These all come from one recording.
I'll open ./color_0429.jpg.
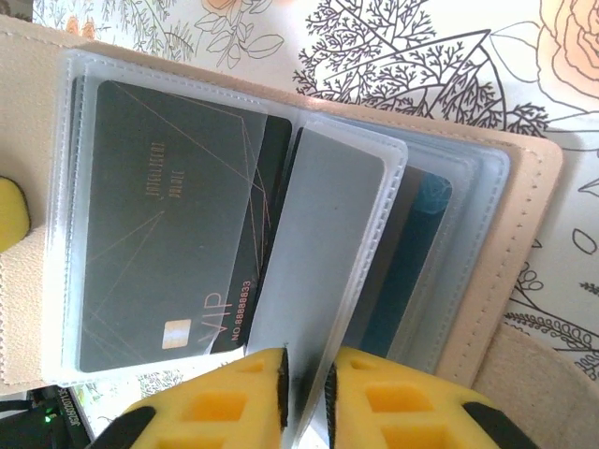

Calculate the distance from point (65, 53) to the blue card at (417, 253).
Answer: 9.6 centimetres
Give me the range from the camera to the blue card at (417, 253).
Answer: 9.5 centimetres
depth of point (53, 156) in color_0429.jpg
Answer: 8.8 centimetres
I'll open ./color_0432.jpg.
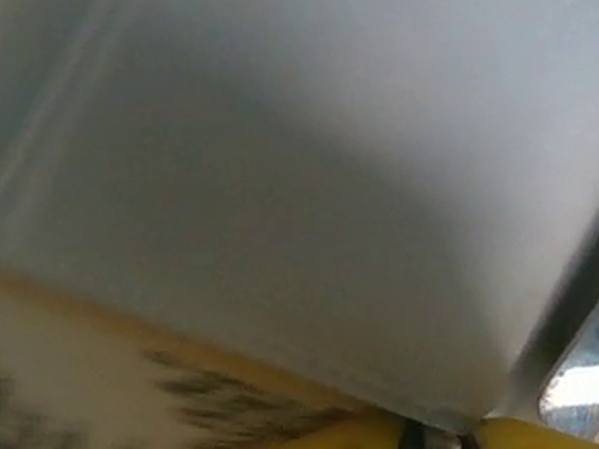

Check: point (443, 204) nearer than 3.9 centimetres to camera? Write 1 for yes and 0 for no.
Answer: 0
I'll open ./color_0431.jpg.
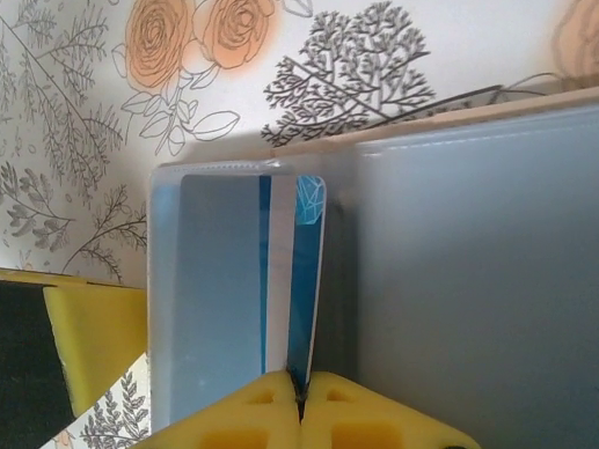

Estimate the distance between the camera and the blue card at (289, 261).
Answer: 9.6 centimetres
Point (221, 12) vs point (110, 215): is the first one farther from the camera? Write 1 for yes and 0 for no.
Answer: 0
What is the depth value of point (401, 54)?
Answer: 10.0 centimetres
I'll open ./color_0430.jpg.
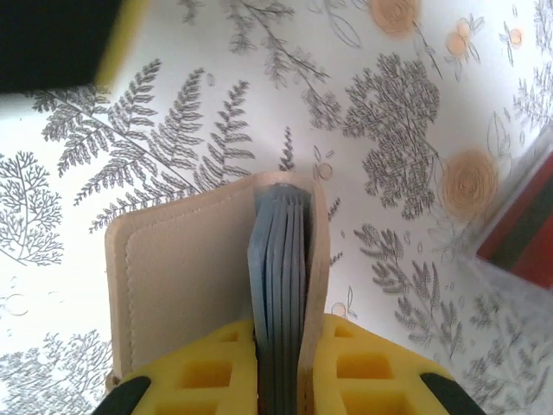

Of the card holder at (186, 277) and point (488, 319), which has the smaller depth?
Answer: The card holder at (186, 277)
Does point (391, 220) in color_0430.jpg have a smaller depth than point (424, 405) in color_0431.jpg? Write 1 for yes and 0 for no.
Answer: 0
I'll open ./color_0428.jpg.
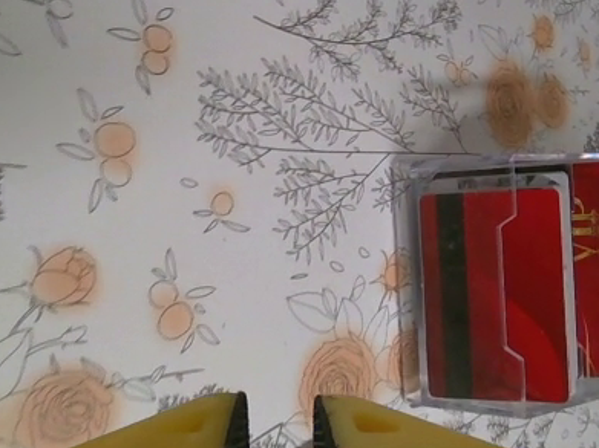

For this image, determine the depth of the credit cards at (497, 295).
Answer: 24.1 centimetres
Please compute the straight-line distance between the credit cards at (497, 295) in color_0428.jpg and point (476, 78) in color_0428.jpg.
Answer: 11.4 centimetres
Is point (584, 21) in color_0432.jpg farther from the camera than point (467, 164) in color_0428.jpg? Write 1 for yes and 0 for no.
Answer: 0
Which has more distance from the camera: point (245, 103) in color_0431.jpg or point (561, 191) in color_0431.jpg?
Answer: Point (245, 103) in color_0431.jpg
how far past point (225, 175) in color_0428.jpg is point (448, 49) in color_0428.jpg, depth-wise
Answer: 7.5 centimetres
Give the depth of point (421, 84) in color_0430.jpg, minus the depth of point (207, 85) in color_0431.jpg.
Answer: 3.8 centimetres
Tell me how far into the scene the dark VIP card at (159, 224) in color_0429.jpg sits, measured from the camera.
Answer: 9.9 centimetres
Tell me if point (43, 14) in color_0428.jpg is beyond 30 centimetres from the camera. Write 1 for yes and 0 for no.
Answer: 0
